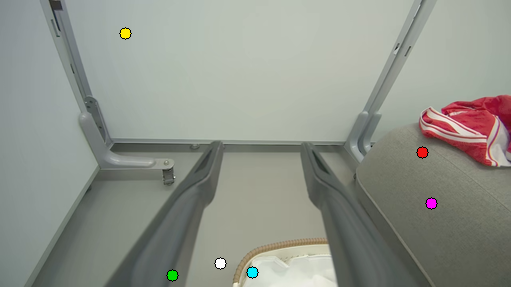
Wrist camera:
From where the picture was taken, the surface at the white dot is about 506mm away.
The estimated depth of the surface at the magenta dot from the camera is 412mm.
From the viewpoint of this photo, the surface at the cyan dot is 395mm away.
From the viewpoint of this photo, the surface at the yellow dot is 518mm away.
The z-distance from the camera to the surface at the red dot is 455mm.
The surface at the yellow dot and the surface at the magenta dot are 874mm apart.
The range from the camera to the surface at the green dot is 57mm.
